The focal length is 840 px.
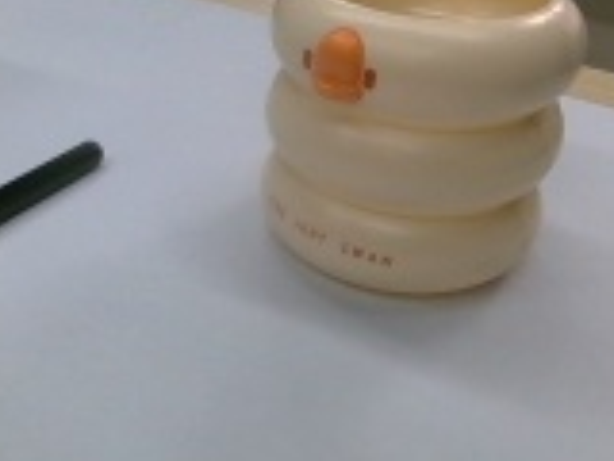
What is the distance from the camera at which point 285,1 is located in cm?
27.9

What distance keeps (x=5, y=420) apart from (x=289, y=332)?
95mm

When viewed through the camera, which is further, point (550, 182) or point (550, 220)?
point (550, 182)

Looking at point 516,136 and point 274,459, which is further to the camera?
point 516,136

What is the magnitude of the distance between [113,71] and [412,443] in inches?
11.10

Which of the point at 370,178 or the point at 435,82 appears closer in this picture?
the point at 435,82

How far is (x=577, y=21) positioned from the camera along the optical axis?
0.891ft

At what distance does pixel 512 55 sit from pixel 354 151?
0.05 meters

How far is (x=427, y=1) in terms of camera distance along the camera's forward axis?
320mm

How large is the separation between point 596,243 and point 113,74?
0.830ft

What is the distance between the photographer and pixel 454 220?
0.28m

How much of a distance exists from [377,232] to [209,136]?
5.37 inches

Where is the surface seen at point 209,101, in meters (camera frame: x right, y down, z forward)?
(-0.051, -0.066, 0.422)

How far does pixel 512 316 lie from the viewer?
298 mm

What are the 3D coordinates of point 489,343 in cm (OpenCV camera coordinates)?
(5.8, 3.7, 28.5)

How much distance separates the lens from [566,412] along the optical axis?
26.2cm

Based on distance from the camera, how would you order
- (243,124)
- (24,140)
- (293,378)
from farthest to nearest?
(243,124), (24,140), (293,378)

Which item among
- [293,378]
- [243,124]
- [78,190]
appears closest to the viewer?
[293,378]

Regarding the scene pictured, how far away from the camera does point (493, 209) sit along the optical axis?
0.29 m

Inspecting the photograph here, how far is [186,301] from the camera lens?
28.7cm

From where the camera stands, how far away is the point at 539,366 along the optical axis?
278 millimetres

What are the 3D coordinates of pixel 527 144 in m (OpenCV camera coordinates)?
(0.068, -0.028, 0.275)

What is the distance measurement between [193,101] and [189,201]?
9.8cm
